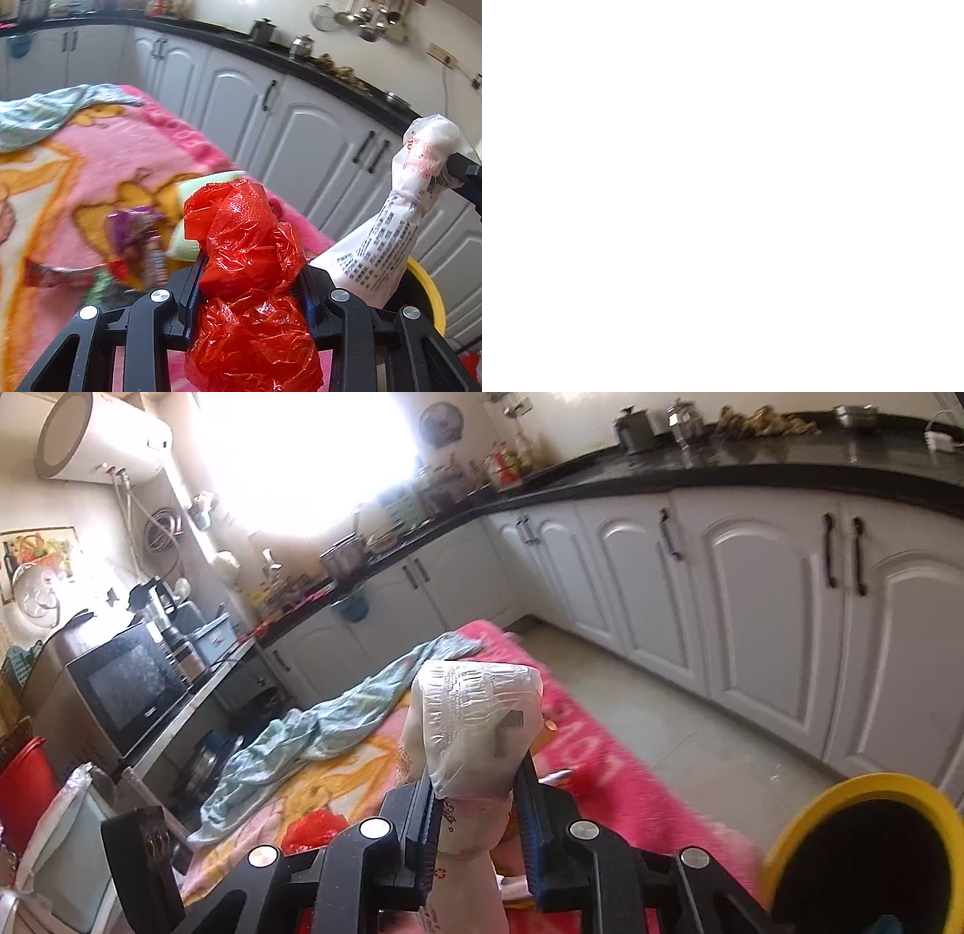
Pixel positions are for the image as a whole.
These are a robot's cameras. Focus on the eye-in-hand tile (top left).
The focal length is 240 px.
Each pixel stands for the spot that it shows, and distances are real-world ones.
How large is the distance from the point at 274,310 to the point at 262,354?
17mm

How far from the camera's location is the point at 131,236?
245mm

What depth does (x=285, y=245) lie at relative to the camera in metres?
0.096

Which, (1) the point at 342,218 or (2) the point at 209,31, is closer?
(1) the point at 342,218

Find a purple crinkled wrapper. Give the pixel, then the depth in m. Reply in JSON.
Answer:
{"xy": [133, 235], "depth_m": 0.246}

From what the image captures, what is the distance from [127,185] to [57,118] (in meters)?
0.251

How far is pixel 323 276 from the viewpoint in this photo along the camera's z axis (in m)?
0.091

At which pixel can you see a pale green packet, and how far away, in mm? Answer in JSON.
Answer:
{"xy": [182, 245], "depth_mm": 247}

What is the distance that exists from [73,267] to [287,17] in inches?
62.16

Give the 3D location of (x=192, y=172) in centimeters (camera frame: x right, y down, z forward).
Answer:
(-7.7, -3.9, 38.5)

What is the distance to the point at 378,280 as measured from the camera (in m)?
0.126

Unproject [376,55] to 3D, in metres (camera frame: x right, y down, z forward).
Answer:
(0.712, -0.743, 0.977)

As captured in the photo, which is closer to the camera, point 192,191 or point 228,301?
point 228,301

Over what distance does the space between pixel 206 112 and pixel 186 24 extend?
54.0 centimetres

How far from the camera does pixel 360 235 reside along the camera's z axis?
14.0 centimetres

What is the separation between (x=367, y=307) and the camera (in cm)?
6.8

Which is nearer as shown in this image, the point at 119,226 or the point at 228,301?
the point at 228,301

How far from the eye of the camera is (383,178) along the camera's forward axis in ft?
2.346

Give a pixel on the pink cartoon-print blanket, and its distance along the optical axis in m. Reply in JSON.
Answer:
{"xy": [49, 186], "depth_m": 0.263}

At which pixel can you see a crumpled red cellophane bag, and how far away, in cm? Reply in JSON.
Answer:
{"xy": [250, 297], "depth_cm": 7.9}

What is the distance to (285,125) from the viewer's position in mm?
877
